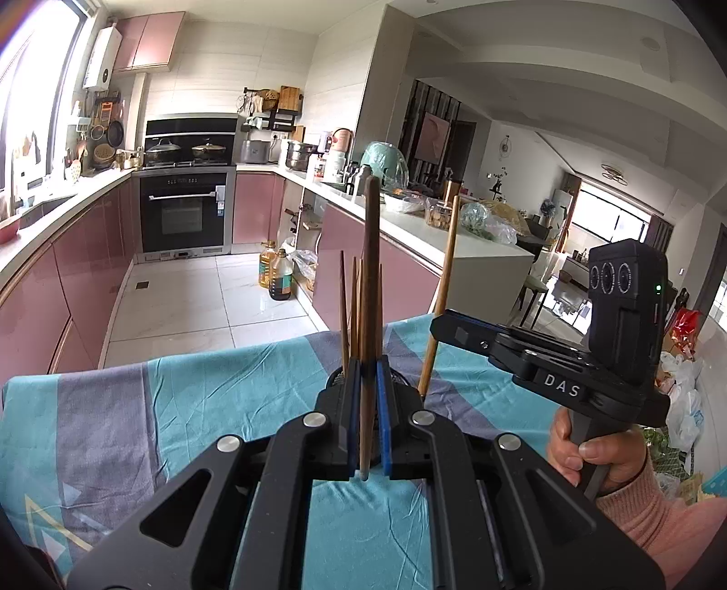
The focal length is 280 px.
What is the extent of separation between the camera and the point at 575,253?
4050 mm

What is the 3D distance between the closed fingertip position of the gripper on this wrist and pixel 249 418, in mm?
247

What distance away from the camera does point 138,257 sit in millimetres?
1724

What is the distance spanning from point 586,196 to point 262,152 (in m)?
6.415

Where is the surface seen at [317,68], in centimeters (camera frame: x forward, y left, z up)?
(197.9, 46.4, 213.6)

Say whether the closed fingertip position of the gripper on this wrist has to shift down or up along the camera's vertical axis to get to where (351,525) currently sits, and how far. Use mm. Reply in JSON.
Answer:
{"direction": "down", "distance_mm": 195}

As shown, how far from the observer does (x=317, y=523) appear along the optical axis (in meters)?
0.202

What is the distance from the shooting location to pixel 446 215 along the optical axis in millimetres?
1005

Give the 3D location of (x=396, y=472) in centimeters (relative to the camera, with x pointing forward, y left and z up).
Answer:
(6.5, -0.8, -4.9)

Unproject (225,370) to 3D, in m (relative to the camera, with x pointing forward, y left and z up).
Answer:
(0.341, 0.194, -0.106)

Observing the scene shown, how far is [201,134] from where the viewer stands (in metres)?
1.816

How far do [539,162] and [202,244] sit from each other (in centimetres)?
601.2

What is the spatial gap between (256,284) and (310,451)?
2.028m

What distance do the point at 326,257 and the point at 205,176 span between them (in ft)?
4.356

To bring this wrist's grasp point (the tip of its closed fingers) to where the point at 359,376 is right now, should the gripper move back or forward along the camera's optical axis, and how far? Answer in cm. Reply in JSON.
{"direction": "back", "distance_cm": 2.6}

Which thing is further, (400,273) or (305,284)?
(305,284)

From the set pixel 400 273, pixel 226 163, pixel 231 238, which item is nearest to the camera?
pixel 400 273

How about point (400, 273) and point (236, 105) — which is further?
point (236, 105)

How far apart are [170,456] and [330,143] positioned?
1.922 m

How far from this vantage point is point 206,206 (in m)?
1.910

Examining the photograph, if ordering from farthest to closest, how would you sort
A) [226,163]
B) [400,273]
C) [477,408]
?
[226,163]
[400,273]
[477,408]

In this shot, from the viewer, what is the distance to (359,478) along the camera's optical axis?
25.9 centimetres

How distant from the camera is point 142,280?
1599 millimetres

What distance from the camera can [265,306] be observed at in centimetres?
173.7

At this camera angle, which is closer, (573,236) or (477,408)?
(477,408)

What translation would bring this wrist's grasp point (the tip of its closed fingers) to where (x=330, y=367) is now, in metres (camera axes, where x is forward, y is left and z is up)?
(0.268, 0.052, -0.073)

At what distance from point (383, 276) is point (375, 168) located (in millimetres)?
902
